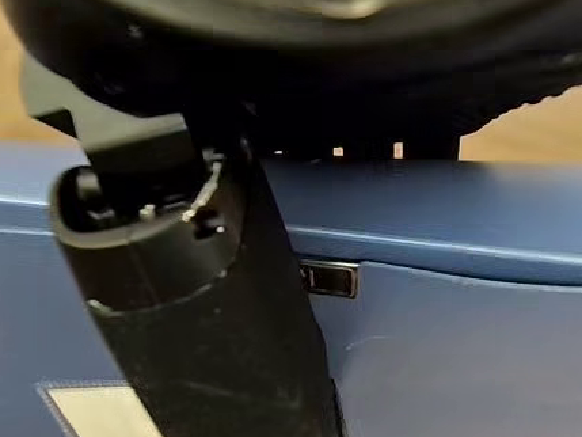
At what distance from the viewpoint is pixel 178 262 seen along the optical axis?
6.1cm

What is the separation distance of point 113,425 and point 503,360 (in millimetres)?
114

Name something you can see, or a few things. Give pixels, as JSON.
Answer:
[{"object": "blue folder", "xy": [498, 367]}]

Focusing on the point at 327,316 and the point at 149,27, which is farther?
the point at 327,316

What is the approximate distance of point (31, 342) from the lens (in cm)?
10.9

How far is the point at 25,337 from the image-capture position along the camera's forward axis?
10.8cm

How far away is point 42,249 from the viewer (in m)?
0.095

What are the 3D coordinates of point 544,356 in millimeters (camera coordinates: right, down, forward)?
(66, 36, 100)

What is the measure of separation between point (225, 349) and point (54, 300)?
0.057 m

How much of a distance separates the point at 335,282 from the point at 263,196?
3.1cm

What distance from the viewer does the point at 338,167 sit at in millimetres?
98

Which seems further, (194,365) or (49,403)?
(49,403)

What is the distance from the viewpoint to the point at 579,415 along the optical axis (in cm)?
11.2

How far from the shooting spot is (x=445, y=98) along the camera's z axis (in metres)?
0.066

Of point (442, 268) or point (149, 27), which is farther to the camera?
point (442, 268)

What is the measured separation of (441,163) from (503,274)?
0.100 feet

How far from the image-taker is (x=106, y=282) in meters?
0.062

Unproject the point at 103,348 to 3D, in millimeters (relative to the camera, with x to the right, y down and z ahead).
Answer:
(-49, 34, 109)
